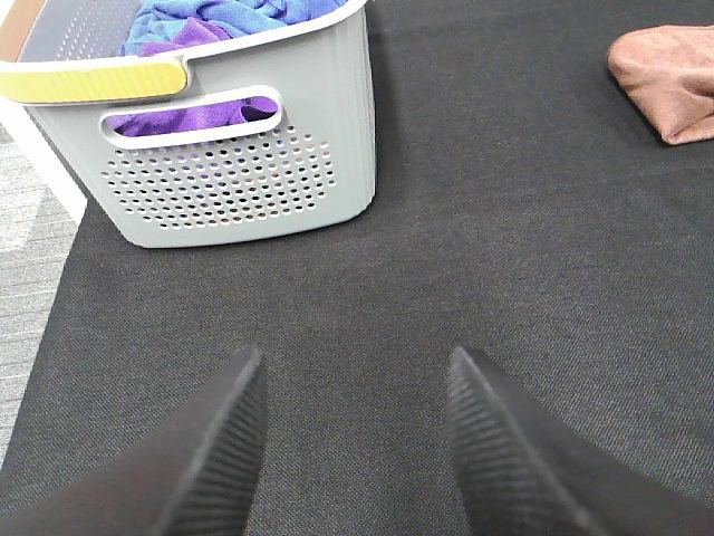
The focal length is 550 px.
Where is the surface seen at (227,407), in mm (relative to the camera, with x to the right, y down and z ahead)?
(-21, 27, 90)

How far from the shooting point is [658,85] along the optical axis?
1.637ft

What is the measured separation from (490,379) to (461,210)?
37.2 centimetres

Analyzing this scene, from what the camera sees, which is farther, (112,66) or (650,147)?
(650,147)

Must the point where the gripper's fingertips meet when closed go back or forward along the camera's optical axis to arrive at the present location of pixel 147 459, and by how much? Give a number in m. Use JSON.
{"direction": "back", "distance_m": 0.045}

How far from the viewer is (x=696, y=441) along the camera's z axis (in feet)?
1.08

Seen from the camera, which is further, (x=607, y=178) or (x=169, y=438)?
(x=607, y=178)

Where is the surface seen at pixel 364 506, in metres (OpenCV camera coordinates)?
(0.005, 0.154, 0.325)

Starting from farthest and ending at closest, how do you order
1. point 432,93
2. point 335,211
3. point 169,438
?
point 432,93
point 335,211
point 169,438

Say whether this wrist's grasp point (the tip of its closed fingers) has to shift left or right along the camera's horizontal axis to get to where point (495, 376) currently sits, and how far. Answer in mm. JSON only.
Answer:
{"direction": "right", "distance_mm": 26}

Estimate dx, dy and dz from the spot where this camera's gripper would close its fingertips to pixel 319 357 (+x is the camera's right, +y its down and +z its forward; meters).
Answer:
(-0.025, 0.049, 0.269)

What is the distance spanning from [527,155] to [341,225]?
0.588 ft

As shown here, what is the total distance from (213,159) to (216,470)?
335mm

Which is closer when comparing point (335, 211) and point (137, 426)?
point (137, 426)

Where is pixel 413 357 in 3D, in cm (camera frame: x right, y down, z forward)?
(4.0, 7.9, 38.2)

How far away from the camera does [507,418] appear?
3.45 inches

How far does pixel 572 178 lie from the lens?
473 mm

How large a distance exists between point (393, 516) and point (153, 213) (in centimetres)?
28.0

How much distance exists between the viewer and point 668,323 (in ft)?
1.24

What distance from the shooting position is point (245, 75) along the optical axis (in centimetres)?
34.4

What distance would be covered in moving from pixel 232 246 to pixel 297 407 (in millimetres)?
159

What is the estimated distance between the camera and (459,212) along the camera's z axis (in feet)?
1.52

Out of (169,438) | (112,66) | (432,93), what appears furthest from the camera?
(432,93)

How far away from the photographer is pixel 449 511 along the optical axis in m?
0.32

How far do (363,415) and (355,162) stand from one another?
186mm

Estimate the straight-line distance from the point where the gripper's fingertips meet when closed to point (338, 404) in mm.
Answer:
258

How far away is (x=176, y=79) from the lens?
33.2 cm
